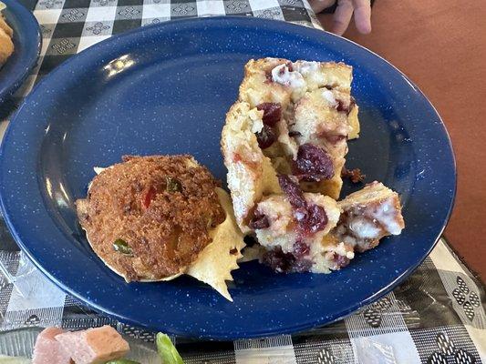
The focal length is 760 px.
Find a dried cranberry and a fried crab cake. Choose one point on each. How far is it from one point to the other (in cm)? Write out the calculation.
Dried cranberry: at (313, 164), depth ≈ 42.1 cm
Fried crab cake: at (151, 216), depth ≈ 39.1 cm
Gap across the image ≈ 9.0 cm
Depth gap = 42.1 - 39.1 = 3.0 cm
Total distance = sqrt(gap across the image^2 + depth gap^2) = sqrt(9.0^2 + 3.0^2) = 9.5 cm
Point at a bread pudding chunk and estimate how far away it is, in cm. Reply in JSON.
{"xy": [369, 217], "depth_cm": 40.3}
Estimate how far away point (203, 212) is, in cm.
40.2
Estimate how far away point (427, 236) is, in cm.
41.2
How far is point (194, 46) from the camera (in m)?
0.56
